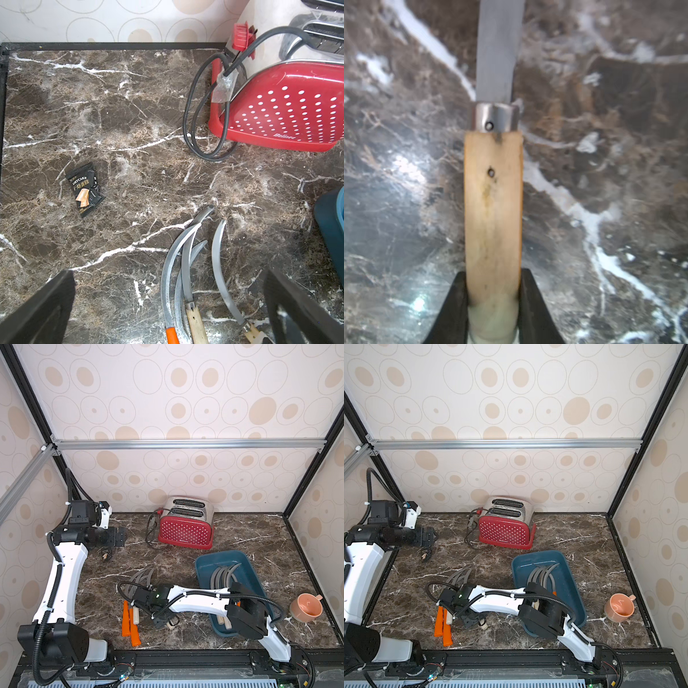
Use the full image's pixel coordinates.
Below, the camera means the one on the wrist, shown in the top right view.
How far is the spot at (375,88) located from the spot at (516,279) in centimeters? A rough figure will do. Spell it out.
nine centimetres

What's the camera's distance to the spot at (375,88) in centimeters? A rough figure will do. Spell it out.
seven centimetres

how far the spot at (372,322) from the spot at (610,189)
Use centimeters. A rough figure will do. Spell it out.
fifteen centimetres

How far is the spot at (612,54) from the spot at (448,79) in centimeters? A rough figure will do. Spell it out.
seven centimetres

